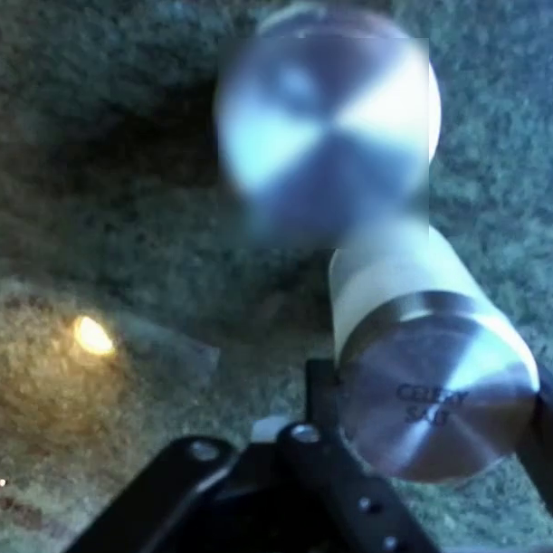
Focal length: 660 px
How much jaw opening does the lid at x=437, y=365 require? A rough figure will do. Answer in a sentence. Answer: I'd say 4 cm.
